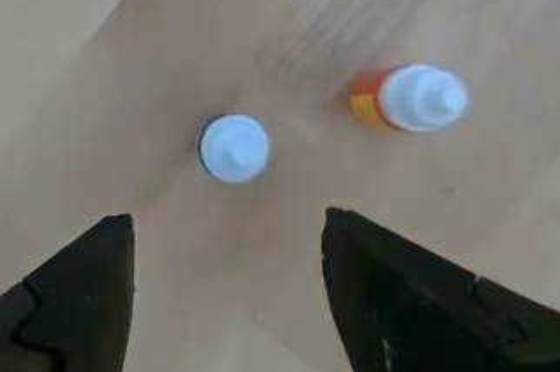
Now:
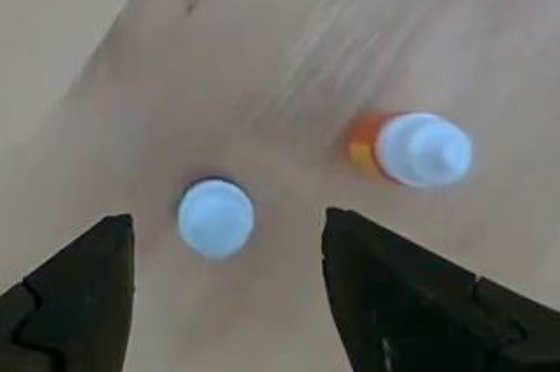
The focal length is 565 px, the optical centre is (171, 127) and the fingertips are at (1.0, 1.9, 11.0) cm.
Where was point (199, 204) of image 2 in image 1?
[222, 132]
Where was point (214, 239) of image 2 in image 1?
[235, 162]
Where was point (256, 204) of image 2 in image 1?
[270, 137]
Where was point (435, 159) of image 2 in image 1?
[434, 102]
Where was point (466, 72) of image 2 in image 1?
[462, 37]
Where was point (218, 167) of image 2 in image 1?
[234, 108]
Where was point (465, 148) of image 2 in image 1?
[460, 95]
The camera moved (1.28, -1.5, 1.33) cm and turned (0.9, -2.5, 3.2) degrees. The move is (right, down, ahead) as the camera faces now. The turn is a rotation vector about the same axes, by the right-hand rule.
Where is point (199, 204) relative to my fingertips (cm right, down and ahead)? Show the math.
Same point in image 1: (222, 132)
Lens distortion: small
With the camera's turn undone = (222, 132) rotated by (-0.9, 2.5, -3.2) degrees = (247, 137)
Disparity in y = 137 - 204 = -67 px
Pixels from centre = 137 - 127 = 10 px
Depth = (focal length * move down - pixels from centre * move ahead) / disparity = (565 * (-1.5) - 10 * 1.33) / (-67) = (-847.5 - 13.3) / (-67) = -860.8 / (-67) = 12.8 cm
Right of the camera = (x - centre x) * depth / focal length = (199 - 171) * 12.8 / 565 = 0.6 cm
Down from the camera = (y - centre y) * depth / focal length = (204 - 127) * 12.8 / 565 = 1.7 cm
Offset = (right, down, depth) - fingertips = (0.6, 1.7, 12.8) - (1.0, 1.9, 11.0) = (-0.4, -0.2, 1.8) cm
Would the fingertips close on that exact spot? no
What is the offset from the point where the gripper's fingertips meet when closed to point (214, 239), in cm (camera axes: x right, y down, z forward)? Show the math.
Same point in image 1: (235, 162)
Lens distortion: small
With the camera's turn undone = (235, 162) rotated by (-0.9, 2.5, -3.2) degrees = (262, 167)
Disparity in y = 167 - 239 = -72 px
Pixels from centre = 167 - 127 = 40 px
Depth = (focal length * move down - pixels from centre * move ahead) / disparity = (565 * (-1.5) - 40 * 1.33) / (-72) = (-847.5 - 53.2) / (-72) = -900.7 / (-72) = 12.5 cm
Right of the camera = (x - centre x) * depth / focal length = (214 - 171) * 12.5 / 565 = 1.0 cm
Down from the camera = (y - centre y) * depth / focal length = (239 - 127) * 12.5 / 565 = 2.5 cm
Offset = (right, down, depth) - fingertips = (1.0, 2.5, 12.5) - (1.0, 1.9, 11.0) = (0.0, 0.6, 1.5) cm
Would the fingertips close on that exact spot? maybe
